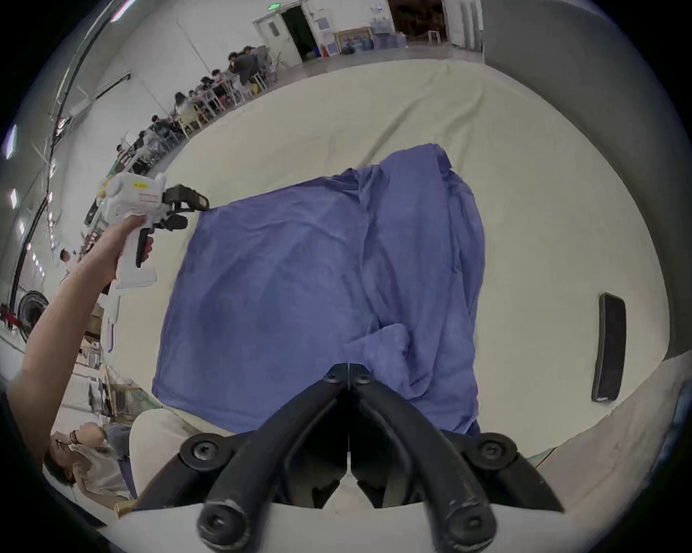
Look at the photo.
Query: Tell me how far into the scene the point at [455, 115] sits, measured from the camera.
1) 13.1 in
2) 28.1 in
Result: 1)
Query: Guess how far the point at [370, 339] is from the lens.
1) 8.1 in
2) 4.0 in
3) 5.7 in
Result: 1)
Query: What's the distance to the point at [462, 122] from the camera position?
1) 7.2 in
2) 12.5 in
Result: 2)
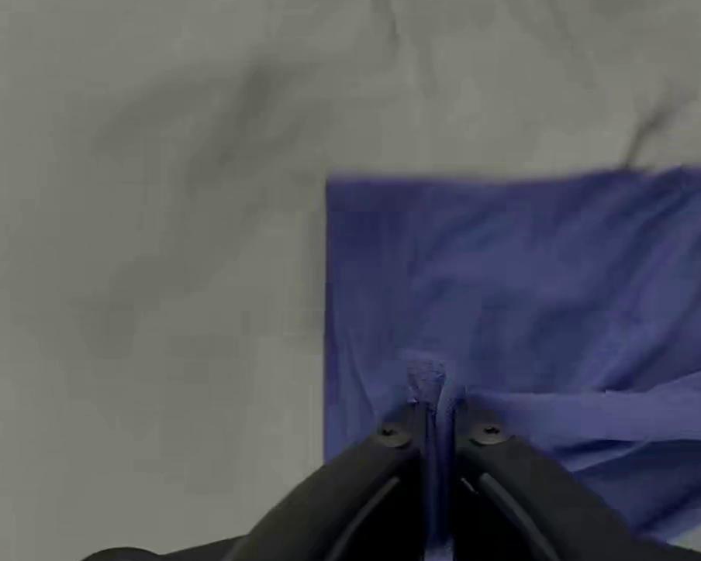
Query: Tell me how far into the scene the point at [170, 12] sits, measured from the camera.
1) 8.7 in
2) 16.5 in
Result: 1)
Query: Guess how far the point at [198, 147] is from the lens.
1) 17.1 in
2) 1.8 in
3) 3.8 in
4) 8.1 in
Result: 4)
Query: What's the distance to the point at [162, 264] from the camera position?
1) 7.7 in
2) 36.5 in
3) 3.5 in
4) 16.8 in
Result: 1)
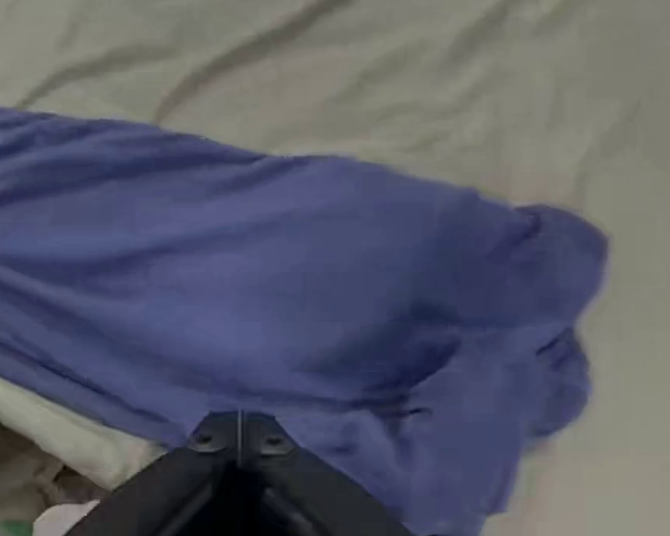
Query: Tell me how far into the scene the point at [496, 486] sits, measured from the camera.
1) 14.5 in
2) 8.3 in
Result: 2)
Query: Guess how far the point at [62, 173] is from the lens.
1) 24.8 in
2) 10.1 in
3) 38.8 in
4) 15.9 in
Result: 2)
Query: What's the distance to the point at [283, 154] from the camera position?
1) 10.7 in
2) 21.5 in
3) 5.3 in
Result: 1)
